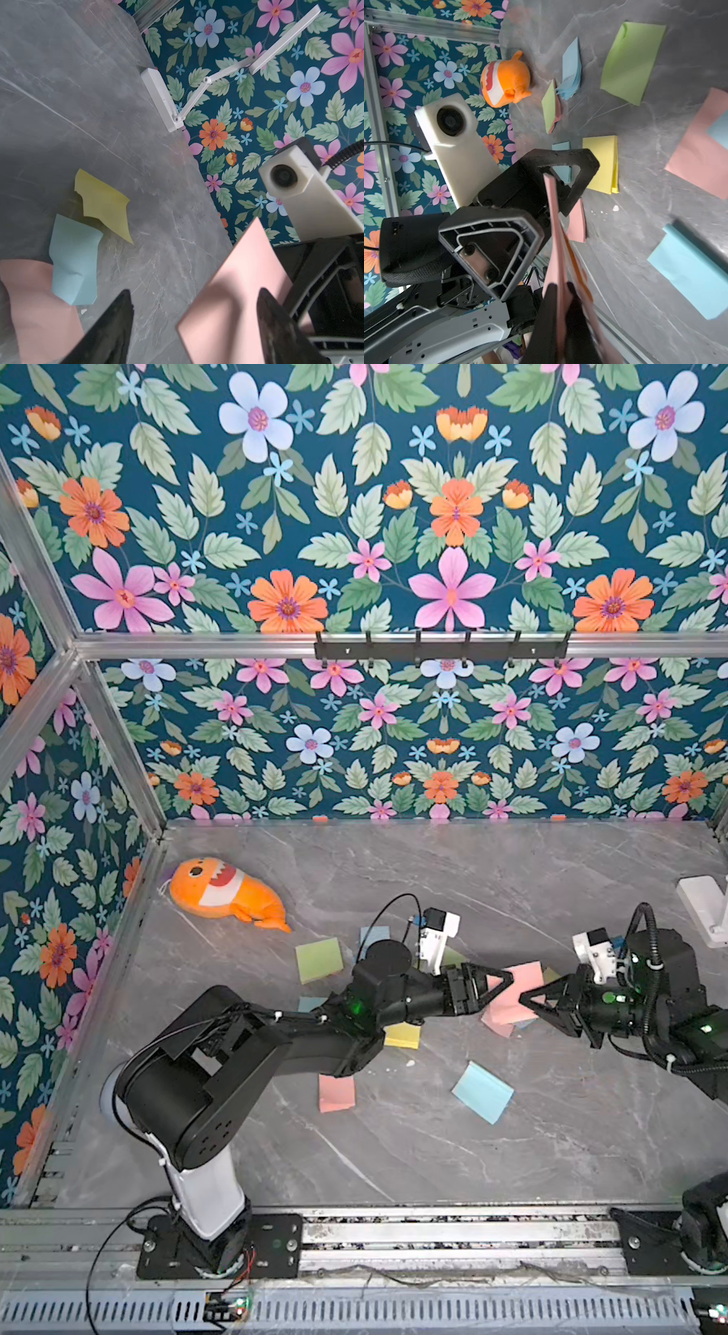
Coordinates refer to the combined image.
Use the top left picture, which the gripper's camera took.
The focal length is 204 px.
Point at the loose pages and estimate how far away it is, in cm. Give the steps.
Location: (74, 261)
Opposite edges: (50, 258), (97, 263)
Apparent size = √((97 − 50)² + (263 − 258)²) = 47 px
Real size ≈ 4.3 cm
Distance = focal length × real size / apparent size = 204 × 4.3 / 47 = 18.7 cm
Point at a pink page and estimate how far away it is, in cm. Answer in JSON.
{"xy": [235, 283], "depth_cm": 9.6}
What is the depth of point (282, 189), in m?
0.16
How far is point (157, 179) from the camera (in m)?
0.38
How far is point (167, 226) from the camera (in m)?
0.36
